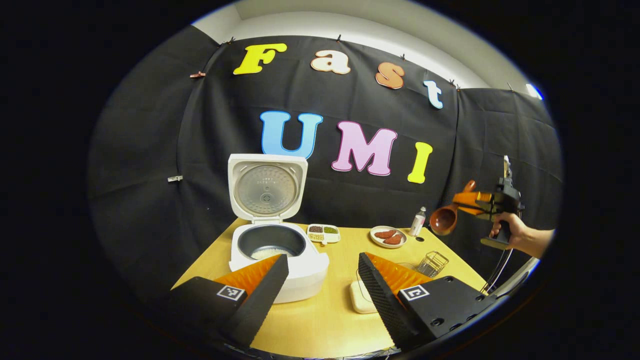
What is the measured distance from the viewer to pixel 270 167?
1.480 ft

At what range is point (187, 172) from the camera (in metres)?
0.712

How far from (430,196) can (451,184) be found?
0.240 metres

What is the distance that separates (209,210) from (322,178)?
73.7 centimetres

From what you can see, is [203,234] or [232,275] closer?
[232,275]

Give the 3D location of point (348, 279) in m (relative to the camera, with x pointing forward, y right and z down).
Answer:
(0.436, 0.092, 0.365)

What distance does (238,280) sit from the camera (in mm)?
84

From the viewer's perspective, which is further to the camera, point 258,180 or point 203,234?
point 203,234

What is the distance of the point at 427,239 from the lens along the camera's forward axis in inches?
27.84

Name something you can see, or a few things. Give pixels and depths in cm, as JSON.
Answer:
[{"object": "rice cooker", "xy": [272, 234], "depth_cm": 51.8}]

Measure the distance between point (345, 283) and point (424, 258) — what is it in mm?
315

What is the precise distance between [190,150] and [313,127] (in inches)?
29.35

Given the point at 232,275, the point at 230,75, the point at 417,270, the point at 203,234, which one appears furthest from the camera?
the point at 203,234

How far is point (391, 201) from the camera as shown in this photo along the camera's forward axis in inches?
36.87

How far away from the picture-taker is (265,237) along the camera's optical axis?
511mm

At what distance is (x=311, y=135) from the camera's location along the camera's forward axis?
80.2cm

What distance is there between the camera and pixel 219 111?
26.87 inches

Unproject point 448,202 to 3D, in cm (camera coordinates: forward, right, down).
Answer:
(96.1, 100.7, 17.8)
